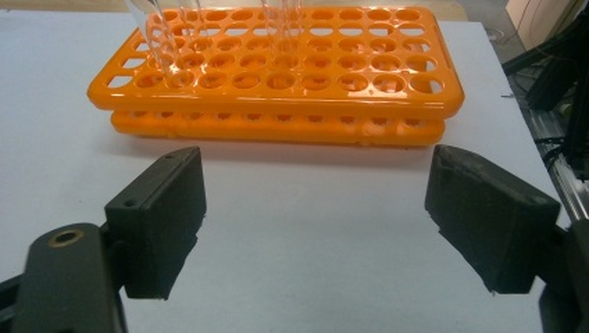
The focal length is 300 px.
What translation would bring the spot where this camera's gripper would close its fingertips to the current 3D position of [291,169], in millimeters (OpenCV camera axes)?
(-11, -4, 98)

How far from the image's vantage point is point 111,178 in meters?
0.21

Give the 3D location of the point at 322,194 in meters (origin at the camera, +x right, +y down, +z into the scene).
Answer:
(0.019, 0.019, 0.196)

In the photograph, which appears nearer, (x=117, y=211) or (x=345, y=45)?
(x=117, y=211)

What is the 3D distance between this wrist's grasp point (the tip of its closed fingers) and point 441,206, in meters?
0.04

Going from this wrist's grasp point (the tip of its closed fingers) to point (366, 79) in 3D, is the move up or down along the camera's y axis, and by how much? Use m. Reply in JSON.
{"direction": "up", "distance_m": 0.061}

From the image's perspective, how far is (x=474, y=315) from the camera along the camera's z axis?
0.483 feet

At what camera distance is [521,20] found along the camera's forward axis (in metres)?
1.48

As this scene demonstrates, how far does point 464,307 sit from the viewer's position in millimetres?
150

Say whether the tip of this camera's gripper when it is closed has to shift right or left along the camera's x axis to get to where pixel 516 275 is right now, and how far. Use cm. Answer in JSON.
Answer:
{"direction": "right", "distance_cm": 4.4}

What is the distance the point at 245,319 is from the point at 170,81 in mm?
155

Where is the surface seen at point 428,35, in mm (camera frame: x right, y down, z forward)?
(98, -96, 219)

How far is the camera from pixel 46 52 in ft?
1.10

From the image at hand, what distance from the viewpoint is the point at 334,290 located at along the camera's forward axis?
15.8cm

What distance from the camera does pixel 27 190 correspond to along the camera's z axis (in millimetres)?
212

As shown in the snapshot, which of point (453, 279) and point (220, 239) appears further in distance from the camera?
point (220, 239)

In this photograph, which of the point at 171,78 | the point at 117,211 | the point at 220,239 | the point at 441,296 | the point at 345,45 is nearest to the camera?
the point at 117,211

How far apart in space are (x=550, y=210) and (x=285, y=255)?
0.13 m

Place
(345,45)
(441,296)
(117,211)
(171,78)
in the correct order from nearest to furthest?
(117,211)
(441,296)
(171,78)
(345,45)

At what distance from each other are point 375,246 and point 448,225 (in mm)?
90

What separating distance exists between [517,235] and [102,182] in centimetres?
23.7

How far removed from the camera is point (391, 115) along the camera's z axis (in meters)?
0.18

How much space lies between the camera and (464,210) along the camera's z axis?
81 millimetres

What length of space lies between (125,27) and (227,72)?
0.25 metres

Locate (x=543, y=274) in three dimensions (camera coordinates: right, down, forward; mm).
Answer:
(56, 24, 67)

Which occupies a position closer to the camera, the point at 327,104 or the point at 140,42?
the point at 327,104

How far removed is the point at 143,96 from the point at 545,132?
4.634ft
